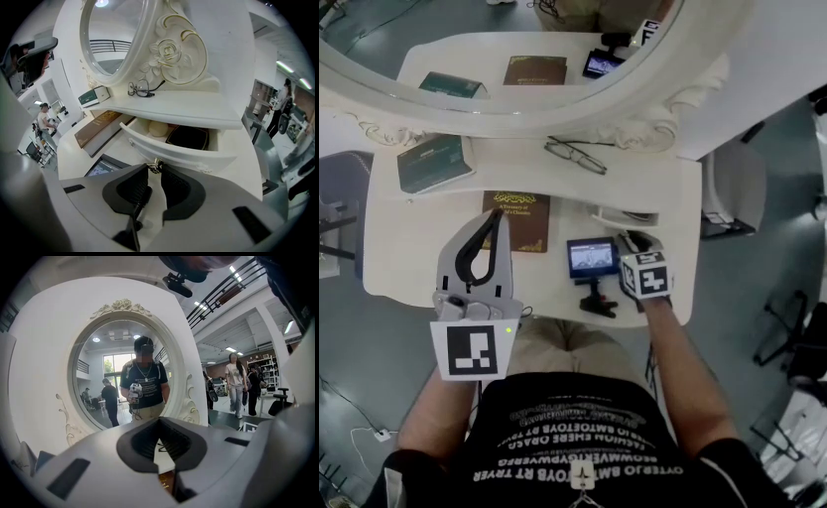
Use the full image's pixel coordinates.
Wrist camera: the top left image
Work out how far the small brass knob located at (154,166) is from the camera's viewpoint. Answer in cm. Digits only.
9.9
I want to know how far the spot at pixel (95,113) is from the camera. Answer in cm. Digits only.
35.6
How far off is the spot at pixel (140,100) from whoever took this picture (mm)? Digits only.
182
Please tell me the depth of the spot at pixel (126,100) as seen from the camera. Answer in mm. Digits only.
212
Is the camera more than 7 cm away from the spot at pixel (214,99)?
yep
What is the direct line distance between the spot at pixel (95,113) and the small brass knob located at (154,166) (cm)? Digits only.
45.7
